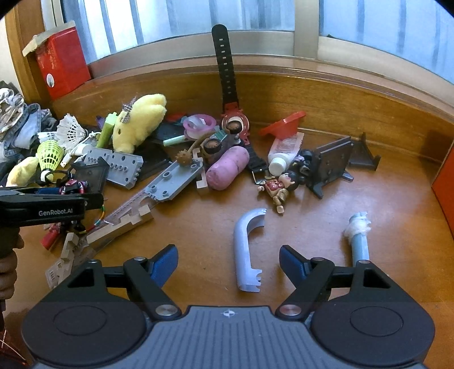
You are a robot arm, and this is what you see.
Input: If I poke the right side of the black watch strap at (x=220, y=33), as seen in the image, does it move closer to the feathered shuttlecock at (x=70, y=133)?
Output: Yes.
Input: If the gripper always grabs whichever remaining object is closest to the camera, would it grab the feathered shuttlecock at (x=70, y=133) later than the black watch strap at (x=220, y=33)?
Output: Yes.
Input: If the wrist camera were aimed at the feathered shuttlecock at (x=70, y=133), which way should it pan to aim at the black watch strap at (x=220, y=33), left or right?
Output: Right.
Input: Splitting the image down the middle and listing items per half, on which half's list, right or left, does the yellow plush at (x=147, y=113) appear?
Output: Left.
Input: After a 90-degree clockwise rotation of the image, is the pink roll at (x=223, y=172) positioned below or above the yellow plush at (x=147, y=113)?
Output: Below.
